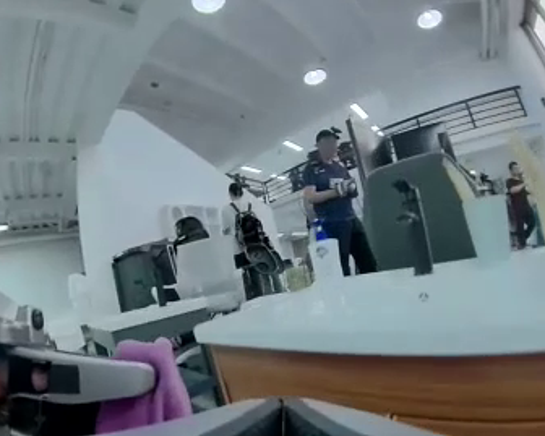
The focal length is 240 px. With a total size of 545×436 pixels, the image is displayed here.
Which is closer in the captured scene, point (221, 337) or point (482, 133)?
point (221, 337)

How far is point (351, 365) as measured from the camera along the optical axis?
205 mm

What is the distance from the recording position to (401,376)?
17.3cm

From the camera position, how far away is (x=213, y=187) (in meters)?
4.820

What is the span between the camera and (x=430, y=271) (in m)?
0.423

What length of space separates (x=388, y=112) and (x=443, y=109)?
142.7 centimetres

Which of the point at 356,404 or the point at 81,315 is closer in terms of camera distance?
the point at 356,404

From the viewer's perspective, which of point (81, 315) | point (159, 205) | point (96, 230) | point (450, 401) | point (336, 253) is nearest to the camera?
point (450, 401)

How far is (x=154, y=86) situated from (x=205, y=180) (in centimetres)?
341.4

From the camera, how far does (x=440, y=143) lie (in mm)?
1315

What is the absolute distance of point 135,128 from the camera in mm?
3843

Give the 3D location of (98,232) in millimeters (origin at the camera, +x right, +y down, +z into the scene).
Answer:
(-2030, 80, 2564)

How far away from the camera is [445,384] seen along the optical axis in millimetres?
147

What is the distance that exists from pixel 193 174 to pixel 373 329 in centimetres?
472.8

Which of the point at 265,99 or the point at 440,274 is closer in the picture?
the point at 440,274

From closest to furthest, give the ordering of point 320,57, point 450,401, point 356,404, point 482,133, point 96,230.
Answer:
point 450,401 → point 356,404 → point 96,230 → point 482,133 → point 320,57

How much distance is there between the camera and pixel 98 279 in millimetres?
2339

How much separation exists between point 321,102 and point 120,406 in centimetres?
793.3

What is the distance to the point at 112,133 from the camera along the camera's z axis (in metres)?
3.368

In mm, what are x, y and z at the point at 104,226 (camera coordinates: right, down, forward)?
(-2019, 13, 2685)

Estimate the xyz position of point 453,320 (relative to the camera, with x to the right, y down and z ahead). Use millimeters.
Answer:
(145, 74, 154)

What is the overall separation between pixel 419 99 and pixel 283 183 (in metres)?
4.641

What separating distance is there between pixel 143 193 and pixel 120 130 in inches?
43.17
